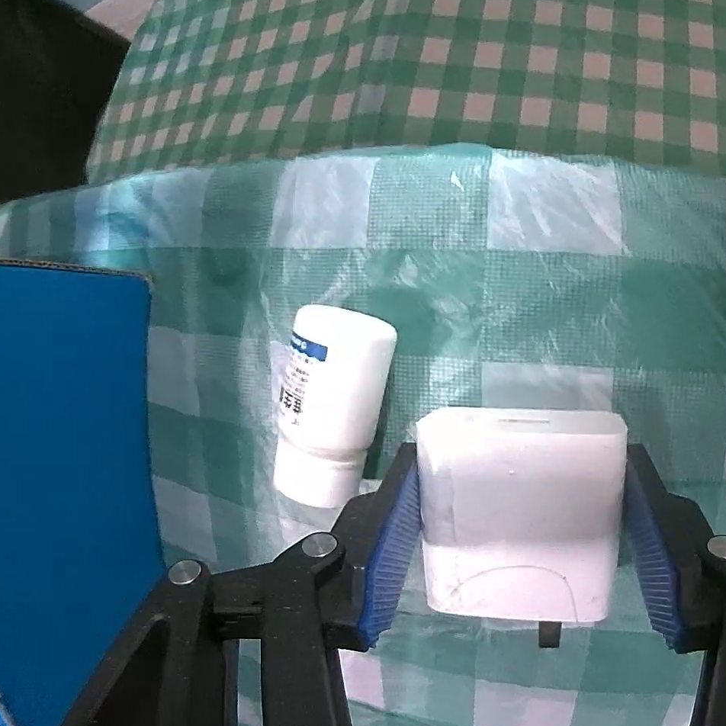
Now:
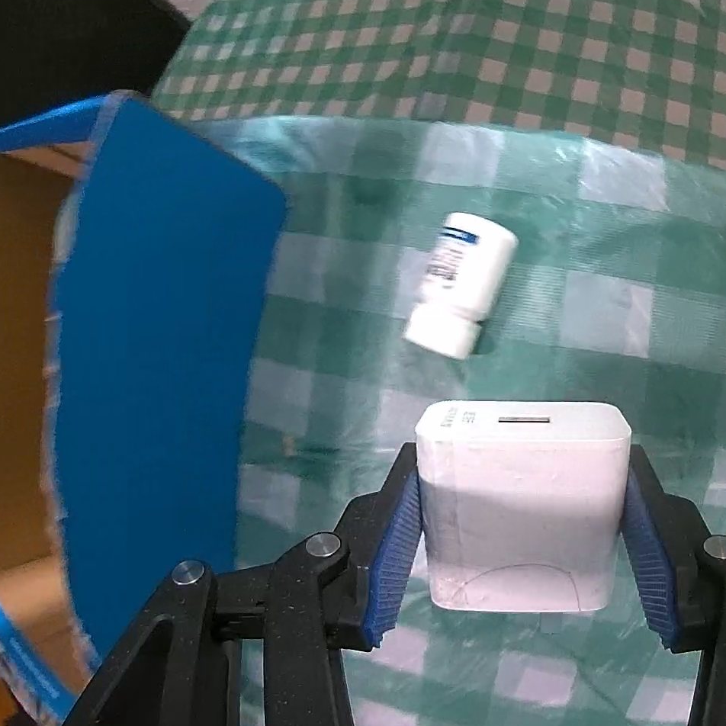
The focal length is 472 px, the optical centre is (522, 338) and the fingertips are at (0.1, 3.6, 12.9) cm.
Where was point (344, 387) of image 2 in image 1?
[243, 516]
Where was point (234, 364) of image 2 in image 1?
[131, 484]
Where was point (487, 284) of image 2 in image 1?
[355, 409]
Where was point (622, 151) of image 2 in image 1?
[551, 163]
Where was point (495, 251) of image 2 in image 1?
[359, 362]
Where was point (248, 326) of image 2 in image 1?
[137, 440]
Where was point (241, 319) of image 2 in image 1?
[126, 435]
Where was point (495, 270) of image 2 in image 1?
[365, 387]
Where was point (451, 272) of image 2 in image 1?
[298, 402]
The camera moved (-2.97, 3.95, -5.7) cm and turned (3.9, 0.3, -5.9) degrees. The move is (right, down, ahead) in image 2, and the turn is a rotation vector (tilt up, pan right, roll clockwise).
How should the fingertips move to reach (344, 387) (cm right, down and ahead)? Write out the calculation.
Match in image 1: (243, 516)
Lens distortion: too large to triangulate
Estimated depth ≈ 18.7 cm
Right of the camera ≈ -7.5 cm
Down from the camera ≈ 2.1 cm
Offset = (right, down, depth) - fingertips = (-7.5, 2.1, 18.7) - (0.1, 3.6, 12.9) = (-7.6, -1.5, 5.8) cm
Between the fingers? no
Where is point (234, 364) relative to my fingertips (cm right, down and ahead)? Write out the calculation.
Match in image 1: (131, 484)
Lens distortion: too large to triangulate
Estimated depth ≈ 17.7 cm
Right of the camera ≈ -12.5 cm
Down from the camera ≈ 1.2 cm
Offset = (right, down, depth) - fingertips = (-12.5, 1.2, 17.7) - (0.1, 3.6, 12.9) = (-12.6, -2.4, 4.8) cm
Between the fingers? no
